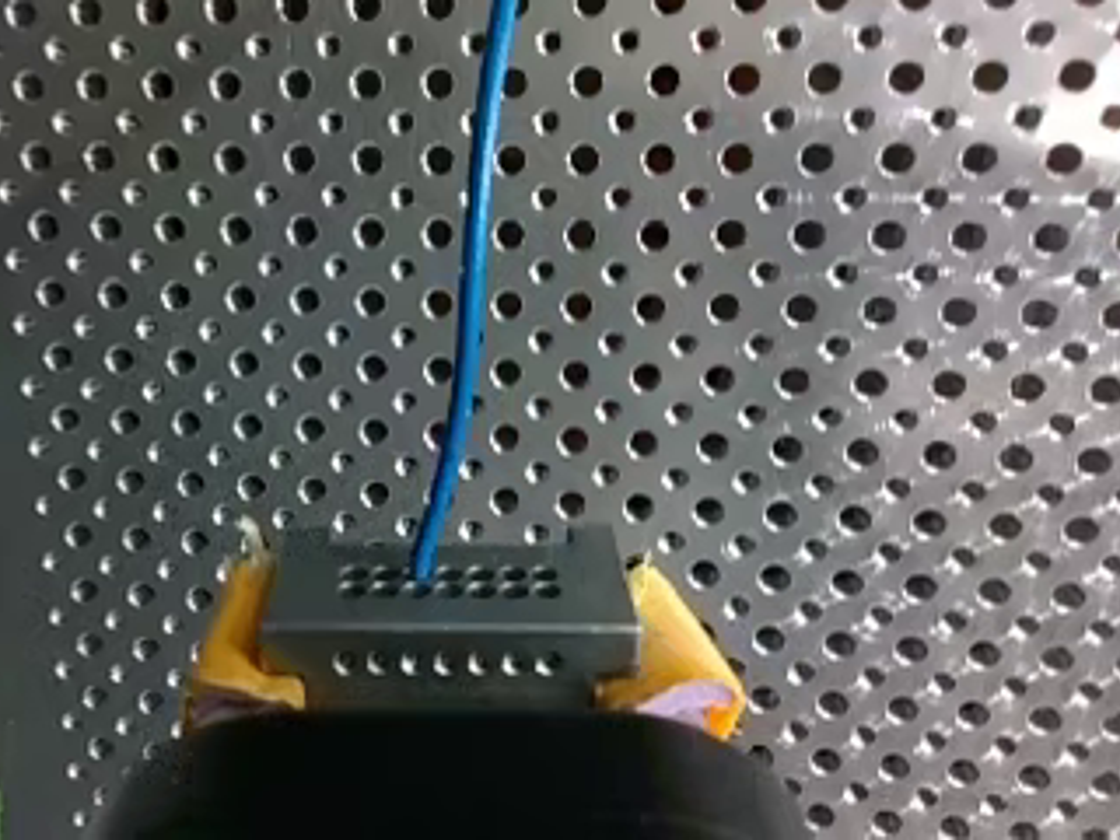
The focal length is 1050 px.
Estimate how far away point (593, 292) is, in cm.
29.6
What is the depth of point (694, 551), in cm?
31.4
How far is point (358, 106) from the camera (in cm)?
29.2
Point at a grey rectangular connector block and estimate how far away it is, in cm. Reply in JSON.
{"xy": [495, 638], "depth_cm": 11.2}
